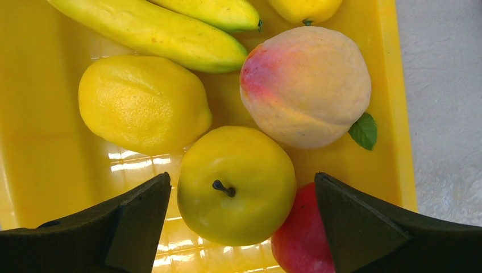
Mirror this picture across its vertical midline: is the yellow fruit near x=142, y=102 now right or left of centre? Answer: right
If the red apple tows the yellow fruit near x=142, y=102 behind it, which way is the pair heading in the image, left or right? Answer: right
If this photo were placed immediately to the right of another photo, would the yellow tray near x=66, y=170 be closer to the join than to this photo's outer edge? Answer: yes
